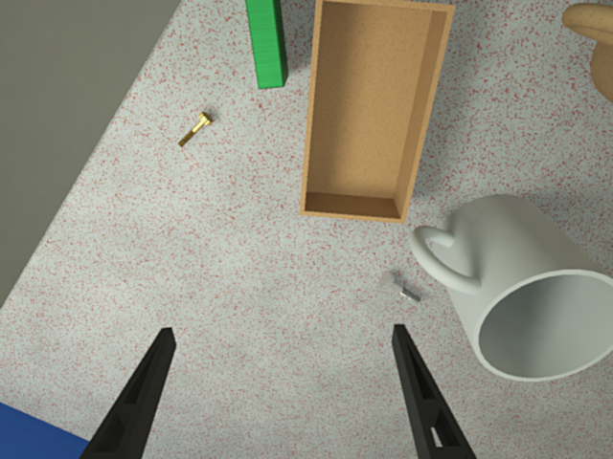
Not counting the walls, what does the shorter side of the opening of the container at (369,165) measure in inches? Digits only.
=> 2.5
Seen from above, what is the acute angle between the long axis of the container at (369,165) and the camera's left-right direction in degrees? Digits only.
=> 85
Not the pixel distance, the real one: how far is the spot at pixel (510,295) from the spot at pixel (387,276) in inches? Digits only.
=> 3.7
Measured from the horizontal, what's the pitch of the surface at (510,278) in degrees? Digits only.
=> 90
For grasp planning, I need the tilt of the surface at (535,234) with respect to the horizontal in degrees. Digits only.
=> 90
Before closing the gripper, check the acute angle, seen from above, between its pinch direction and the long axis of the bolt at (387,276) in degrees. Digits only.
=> 36
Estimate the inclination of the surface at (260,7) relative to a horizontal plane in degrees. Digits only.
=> 0
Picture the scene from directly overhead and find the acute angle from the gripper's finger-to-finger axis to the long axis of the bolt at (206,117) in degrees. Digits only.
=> 42
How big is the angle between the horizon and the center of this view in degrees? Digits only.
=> 60
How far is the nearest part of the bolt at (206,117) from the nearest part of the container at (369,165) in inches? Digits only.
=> 2.4
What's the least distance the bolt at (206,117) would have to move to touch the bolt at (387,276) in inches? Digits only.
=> 6.7
